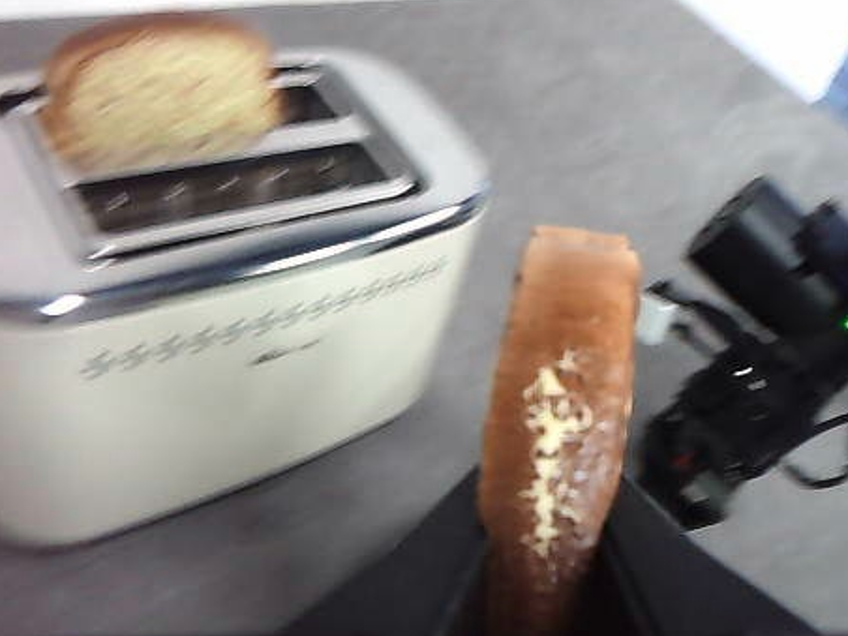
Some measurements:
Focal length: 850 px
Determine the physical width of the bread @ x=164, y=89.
2.6 inches.
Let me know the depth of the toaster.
13.8 inches.
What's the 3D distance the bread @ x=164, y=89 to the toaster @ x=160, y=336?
4.4 inches.
